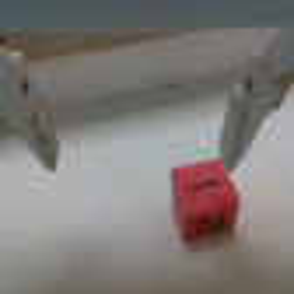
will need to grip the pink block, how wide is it The width across the pink block works out to 3.9 centimetres.
